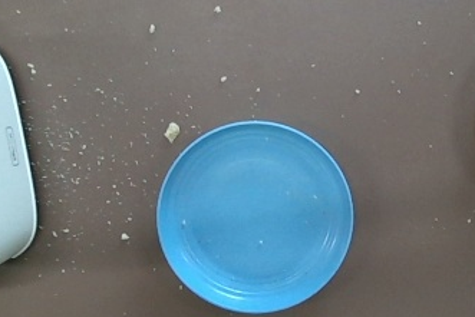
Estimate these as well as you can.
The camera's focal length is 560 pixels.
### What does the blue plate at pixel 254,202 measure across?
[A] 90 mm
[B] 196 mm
[B] 196 mm

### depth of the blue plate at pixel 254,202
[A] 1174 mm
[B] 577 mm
[B] 577 mm

